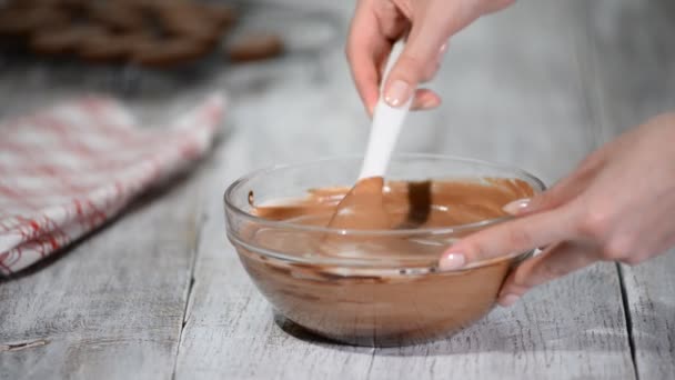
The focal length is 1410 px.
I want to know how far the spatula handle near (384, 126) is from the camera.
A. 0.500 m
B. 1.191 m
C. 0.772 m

C. 0.772 m

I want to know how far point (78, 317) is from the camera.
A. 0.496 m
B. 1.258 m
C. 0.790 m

C. 0.790 m

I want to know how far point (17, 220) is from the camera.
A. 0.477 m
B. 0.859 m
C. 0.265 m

B. 0.859 m

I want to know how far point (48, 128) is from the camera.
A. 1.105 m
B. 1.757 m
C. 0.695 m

A. 1.105 m

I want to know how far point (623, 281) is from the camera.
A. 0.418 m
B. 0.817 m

B. 0.817 m

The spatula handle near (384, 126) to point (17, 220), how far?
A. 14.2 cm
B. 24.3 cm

B. 24.3 cm

